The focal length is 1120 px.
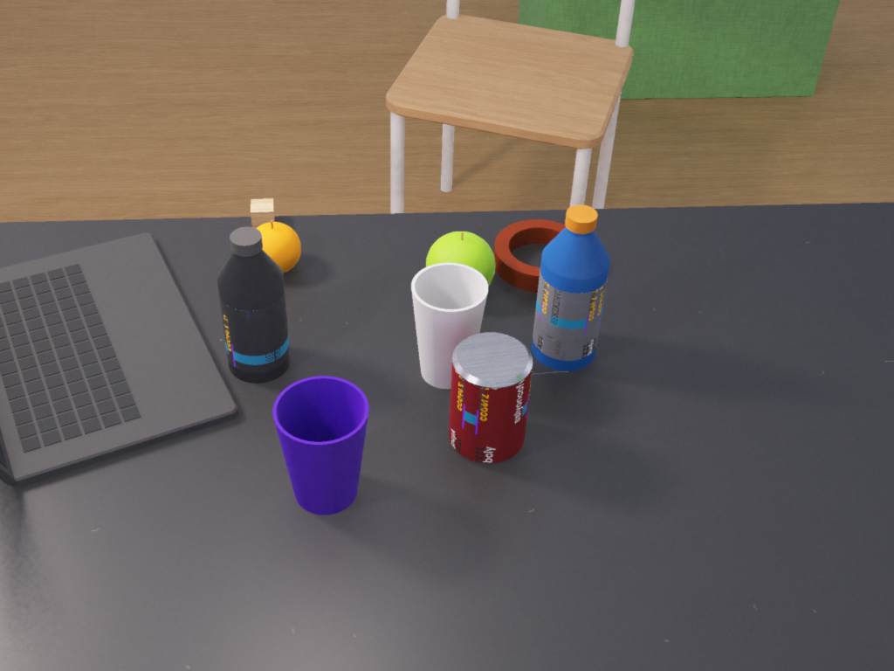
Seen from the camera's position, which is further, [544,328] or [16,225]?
[16,225]

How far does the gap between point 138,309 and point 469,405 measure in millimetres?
408

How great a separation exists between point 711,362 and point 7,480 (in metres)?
0.710

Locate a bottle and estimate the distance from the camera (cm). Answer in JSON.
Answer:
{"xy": [253, 310], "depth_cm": 108.2}

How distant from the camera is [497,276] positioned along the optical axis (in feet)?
4.228

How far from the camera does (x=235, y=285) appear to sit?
1070mm

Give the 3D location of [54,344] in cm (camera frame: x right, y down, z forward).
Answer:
(-40.7, 0.9, 116.1)

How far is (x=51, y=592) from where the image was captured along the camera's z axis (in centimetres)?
95.0

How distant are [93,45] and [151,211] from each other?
2.890ft

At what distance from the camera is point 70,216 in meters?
2.656

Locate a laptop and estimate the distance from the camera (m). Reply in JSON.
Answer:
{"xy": [99, 360], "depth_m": 1.147}

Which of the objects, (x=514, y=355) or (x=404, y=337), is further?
(x=404, y=337)

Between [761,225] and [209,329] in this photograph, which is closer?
[209,329]

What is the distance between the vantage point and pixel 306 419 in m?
1.021

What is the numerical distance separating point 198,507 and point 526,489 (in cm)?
30.4

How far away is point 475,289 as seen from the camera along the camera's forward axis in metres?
1.120

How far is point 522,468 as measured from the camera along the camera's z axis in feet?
3.514

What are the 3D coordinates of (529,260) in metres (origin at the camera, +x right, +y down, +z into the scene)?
(0.097, -0.087, 1.312)

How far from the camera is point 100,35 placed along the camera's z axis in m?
3.331
